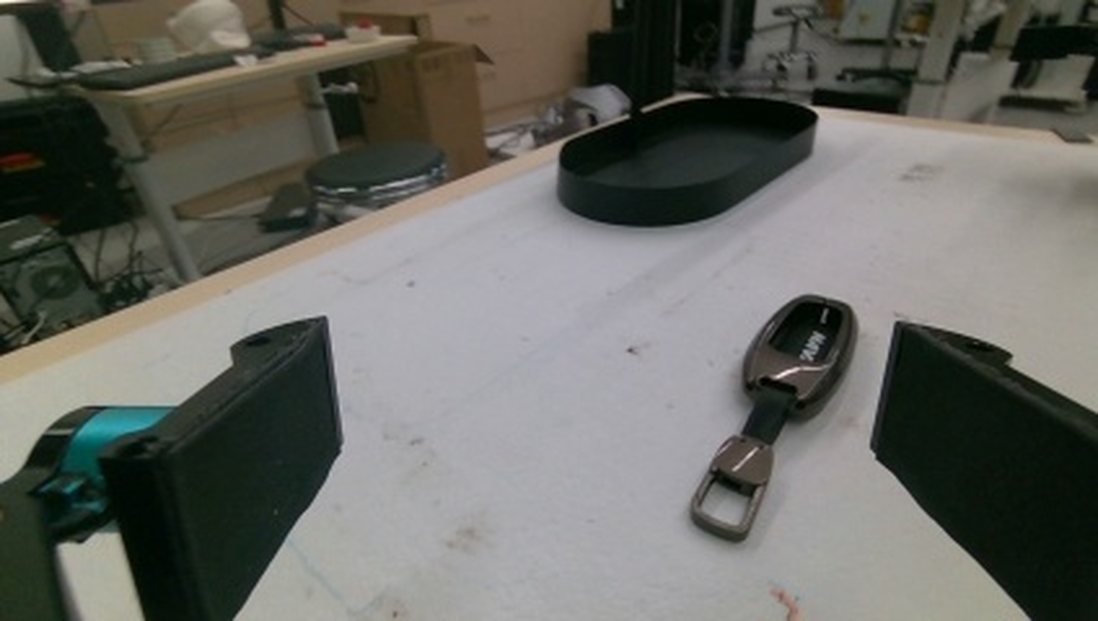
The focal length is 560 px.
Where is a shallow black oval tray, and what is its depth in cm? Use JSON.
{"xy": [661, 169], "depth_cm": 51.2}
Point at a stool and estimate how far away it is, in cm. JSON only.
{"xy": [379, 174], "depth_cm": 117.8}
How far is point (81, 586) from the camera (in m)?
0.20
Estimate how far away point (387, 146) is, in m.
1.35
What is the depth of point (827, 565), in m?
0.18
